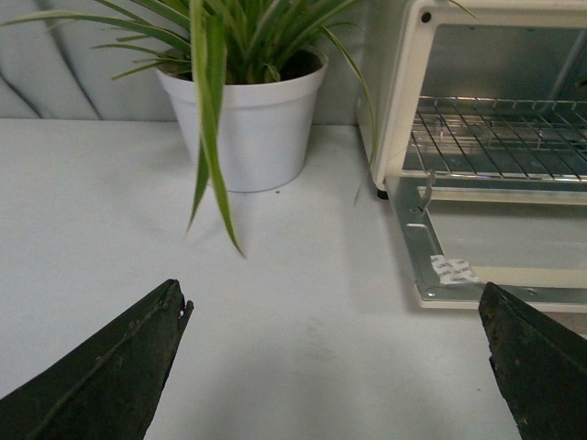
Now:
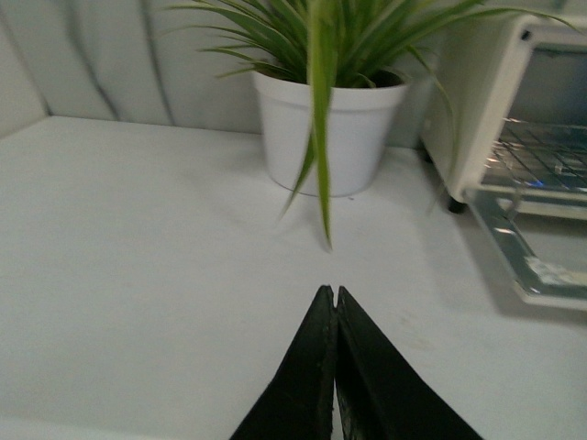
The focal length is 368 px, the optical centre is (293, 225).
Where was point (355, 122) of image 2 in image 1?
[264, 117]
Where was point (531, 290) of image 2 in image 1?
[426, 294]
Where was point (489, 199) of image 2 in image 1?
[409, 187]
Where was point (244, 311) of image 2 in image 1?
hidden
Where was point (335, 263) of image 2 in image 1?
[249, 270]
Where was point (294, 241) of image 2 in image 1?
[211, 248]
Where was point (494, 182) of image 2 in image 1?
[416, 167]
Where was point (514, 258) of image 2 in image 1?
[418, 258]
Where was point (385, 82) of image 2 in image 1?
[303, 65]
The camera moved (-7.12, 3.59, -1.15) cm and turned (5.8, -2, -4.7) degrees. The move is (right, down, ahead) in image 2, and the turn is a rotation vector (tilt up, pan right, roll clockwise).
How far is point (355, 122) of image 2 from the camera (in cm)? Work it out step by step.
Match in image 1: (264, 117)
Lens distortion: small
Without the rotation = (264, 117) rotated by (-5.8, 2, 4.7) degrees = (285, 155)
Disparity in x = 285 - 355 = -70 px
Pixels from centre = 285 - 293 = -8 px
Depth = (focal length * move right - pixels from centre * move ahead) / disparity = (368 * (-7.12) - (-8) * (-1.15)) / (-70) = (-2620.16 - 9.2) / (-70) = -2629.36 / (-70) = 37.6 cm
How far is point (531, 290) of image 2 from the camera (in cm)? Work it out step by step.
Match in image 1: (426, 294)
Lens distortion: small
Without the rotation = (426, 294) rotated by (-5.8, 2, 4.7) degrees = (437, 346)
Disparity in x = 437 - 531 = -94 px
Pixels from centre = 437 - 293 = 144 px
Depth = (focal length * move right - pixels from centre * move ahead) / disparity = (368 * (-7.12) - 144 * (-1.15)) / (-94) = (-2620.16 - (-165.6)) / (-94) = -2454.56 / (-94) = 26.1 cm
